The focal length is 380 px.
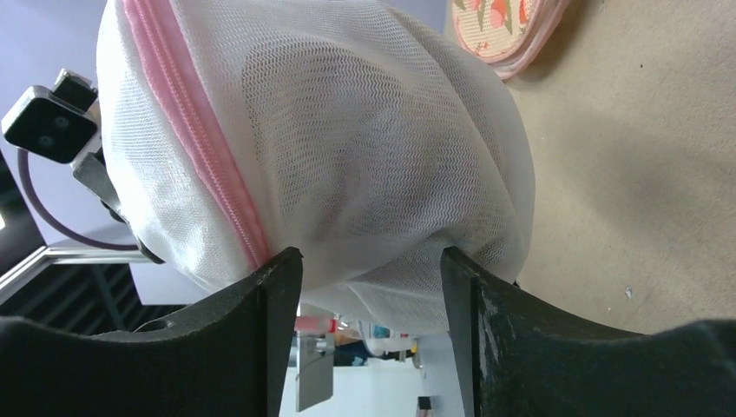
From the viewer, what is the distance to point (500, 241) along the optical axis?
0.142 metres

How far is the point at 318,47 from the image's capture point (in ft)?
0.365

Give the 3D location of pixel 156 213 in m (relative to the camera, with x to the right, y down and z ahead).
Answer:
(-0.078, -0.001, 0.133)

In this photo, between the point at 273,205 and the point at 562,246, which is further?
the point at 562,246

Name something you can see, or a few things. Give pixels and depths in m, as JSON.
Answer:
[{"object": "zipper", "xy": [213, 179], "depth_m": 0.114}]

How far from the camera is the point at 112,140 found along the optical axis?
12.9 cm

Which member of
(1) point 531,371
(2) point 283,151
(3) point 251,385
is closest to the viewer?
(1) point 531,371

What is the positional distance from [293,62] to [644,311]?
8.03 inches

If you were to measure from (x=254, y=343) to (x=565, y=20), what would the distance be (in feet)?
0.939

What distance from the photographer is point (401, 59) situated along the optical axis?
12.4 centimetres

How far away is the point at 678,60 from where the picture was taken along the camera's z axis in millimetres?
168

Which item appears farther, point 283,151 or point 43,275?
point 43,275

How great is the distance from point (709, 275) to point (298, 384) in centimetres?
139.4

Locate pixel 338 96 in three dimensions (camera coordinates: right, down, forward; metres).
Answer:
(-0.012, -0.037, 0.118)

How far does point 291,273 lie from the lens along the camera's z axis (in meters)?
0.127

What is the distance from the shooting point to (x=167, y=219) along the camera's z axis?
0.435 ft

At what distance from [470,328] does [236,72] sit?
0.100 metres

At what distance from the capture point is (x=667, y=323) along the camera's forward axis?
0.579 feet
